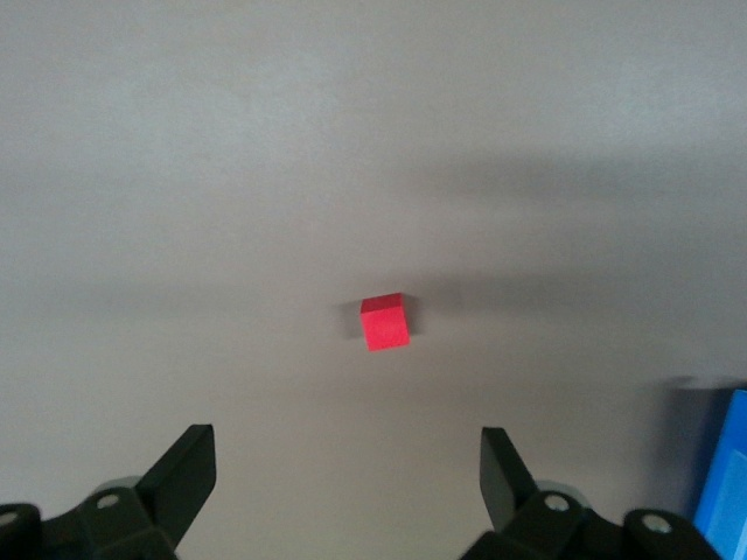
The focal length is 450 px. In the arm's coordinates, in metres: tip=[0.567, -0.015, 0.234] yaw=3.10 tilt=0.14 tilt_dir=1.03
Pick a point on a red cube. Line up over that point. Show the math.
Red cube: at (383, 322)
Going straight down, the gripper lands at: (381, 311)
Error right in the picture ~ 0.001 m
Error up in the picture ~ -0.008 m
Picture right, in the arm's axes = (cos(yaw), sin(yaw)) = (cos(3.10), sin(3.10)) = (-0.999, 0.042)
Picture up, in the arm's axes = (-sin(yaw), cos(yaw)) = (-0.042, -0.999)
Move = error right * picture right + error up * picture up = 0.001 * (-0.999, 0.042) + (-0.008) * (-0.042, -0.999) = (-0.001, 0.008) m
Goal = tip + move = (0.567, -0.015) + (-0.001, 0.008) = (0.566, -0.007) m
Length of the move = sqrt((-0.001)**2 + 0.008**2) = 0.008 m
Lined up already (within 0.02 m)? 0.008 < 0.02, so yes
